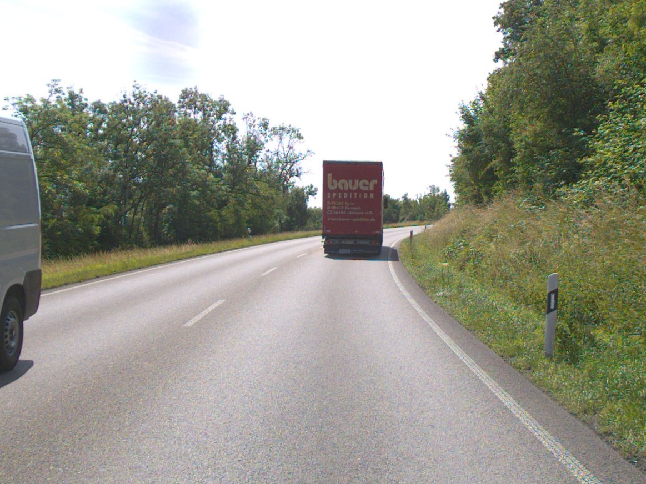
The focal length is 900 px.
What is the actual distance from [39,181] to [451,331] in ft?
19.7

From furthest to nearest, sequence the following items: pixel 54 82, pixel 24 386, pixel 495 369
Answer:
1. pixel 54 82
2. pixel 495 369
3. pixel 24 386

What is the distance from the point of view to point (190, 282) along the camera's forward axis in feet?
72.0

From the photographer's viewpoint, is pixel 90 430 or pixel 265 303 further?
pixel 265 303

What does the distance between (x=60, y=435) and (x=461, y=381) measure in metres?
4.06

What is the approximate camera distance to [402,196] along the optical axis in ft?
123

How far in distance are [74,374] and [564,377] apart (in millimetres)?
4869

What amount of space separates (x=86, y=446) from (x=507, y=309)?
9970mm

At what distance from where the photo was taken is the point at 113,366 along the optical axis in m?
9.50

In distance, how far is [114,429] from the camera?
21.9ft

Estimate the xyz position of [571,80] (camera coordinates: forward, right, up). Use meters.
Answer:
(27.80, 7.76, 4.81)

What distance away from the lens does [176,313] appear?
48.2ft

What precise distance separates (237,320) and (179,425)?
722cm

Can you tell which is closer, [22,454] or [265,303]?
[22,454]

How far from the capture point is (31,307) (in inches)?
373

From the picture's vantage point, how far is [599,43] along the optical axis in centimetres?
2988

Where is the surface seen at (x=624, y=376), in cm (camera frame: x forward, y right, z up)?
(837, 281, -119)

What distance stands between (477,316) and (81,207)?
6210 centimetres

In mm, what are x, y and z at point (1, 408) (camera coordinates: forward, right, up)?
(7384, -2625, -1295)

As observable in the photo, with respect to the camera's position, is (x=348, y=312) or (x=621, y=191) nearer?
(x=348, y=312)

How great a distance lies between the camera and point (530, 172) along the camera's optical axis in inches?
1256

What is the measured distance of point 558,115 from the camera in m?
27.7

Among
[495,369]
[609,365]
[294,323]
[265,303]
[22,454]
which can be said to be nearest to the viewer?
[22,454]
